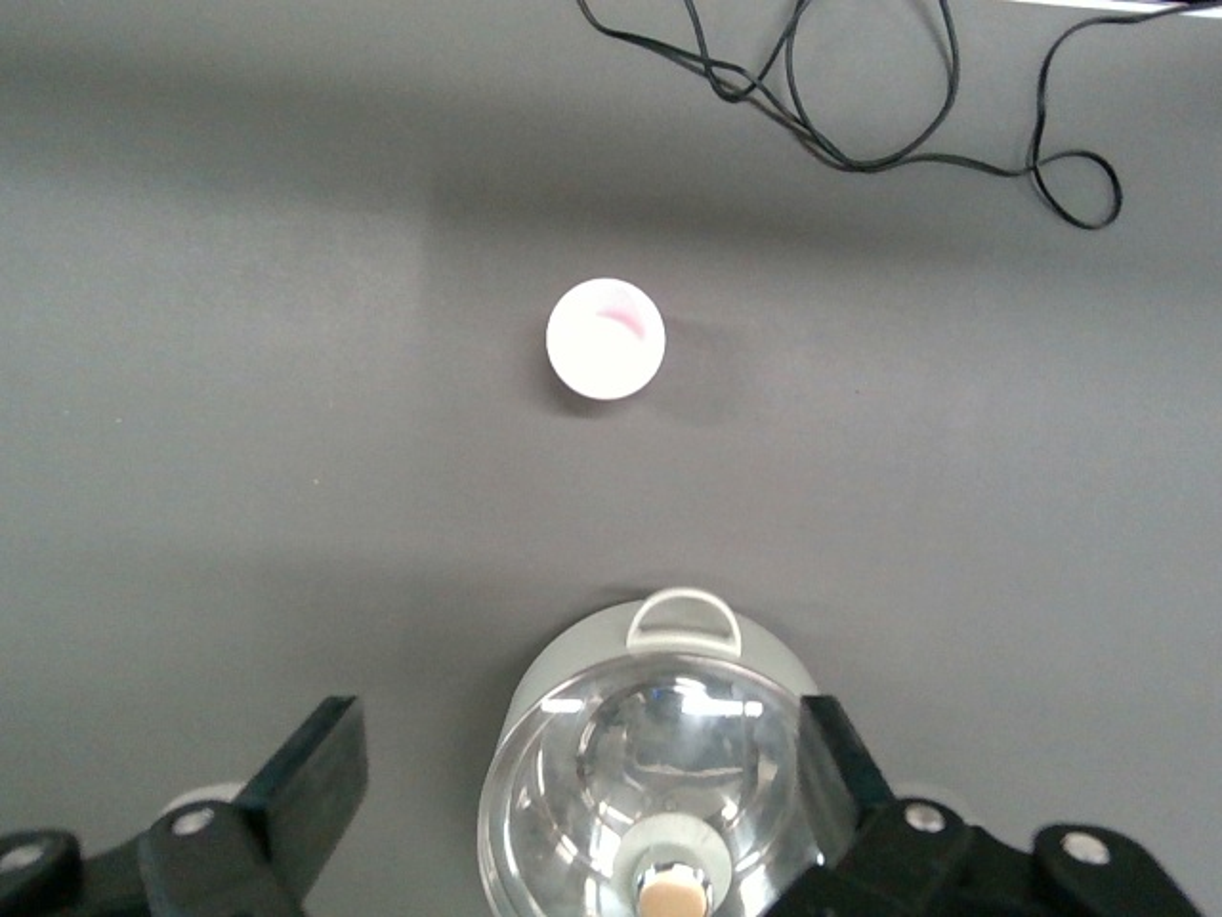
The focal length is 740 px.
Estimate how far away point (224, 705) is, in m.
0.590
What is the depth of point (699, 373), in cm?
56.2
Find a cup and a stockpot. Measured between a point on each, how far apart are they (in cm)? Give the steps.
Cup: at (606, 341), depth ≈ 54.4 cm
Stockpot: at (665, 784), depth ≈ 55.7 cm
Difference across the image ≈ 33.6 cm
Depth difference = 55.7 - 54.4 = 1.3 cm
Straight-line distance = √(difference across the image² + depth difference²) = √(33.6² + 1.3²) = 33.6 cm
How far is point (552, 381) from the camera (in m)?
0.565
